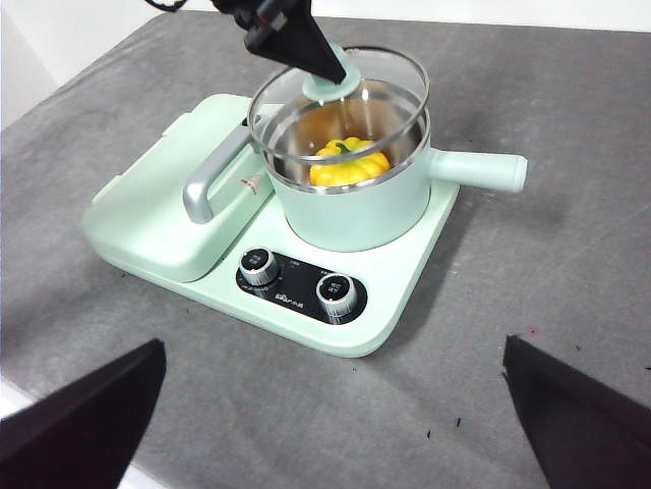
1. Want to know: the lid at column 344, row 93 or the steamer at column 357, row 209, nearer the gripper tips?
the steamer
2. How far does the pumpkin at column 349, row 166 sit to either side of the jaws?
right: 1.3 centimeters
3. how much further does the gripper need to advance to be level with the pumpkin at column 349, row 166
28.3 centimeters
